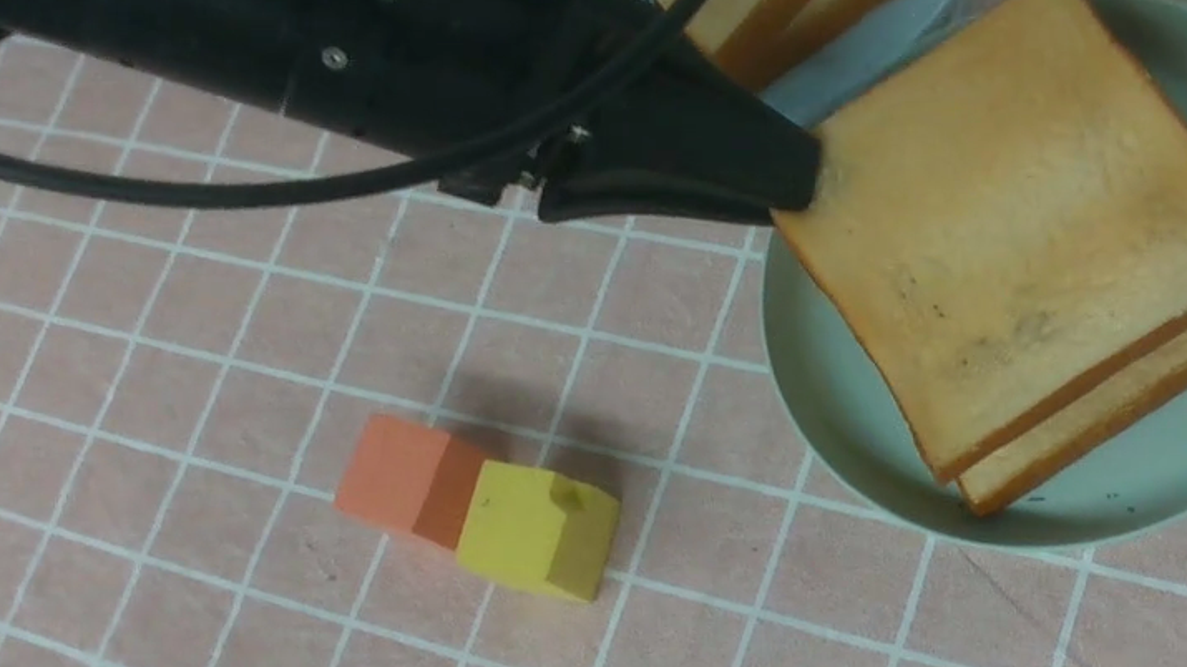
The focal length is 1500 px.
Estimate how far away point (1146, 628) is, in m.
0.435
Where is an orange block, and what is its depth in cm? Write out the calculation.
Location: (409, 480)
Endpoints: (352, 459), (470, 499)
Size in the image = √((470 - 352)² + (499 - 459)²) = 125 px
True size ≈ 4.2 cm
Distance = focal length × true size / size in the image = 1500 × 4.2 / 125 = 50.4 cm
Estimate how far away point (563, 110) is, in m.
0.372
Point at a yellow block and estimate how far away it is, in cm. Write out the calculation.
Location: (535, 546)
Endpoints: (468, 510), (608, 553)
Size in the image = √((608 - 468)² + (553 - 510)²) = 146 px
True size ≈ 4.7 cm
Distance = focal length × true size / size in the image = 1500 × 4.7 / 146 = 48.3 cm
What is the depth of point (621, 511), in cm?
50.4
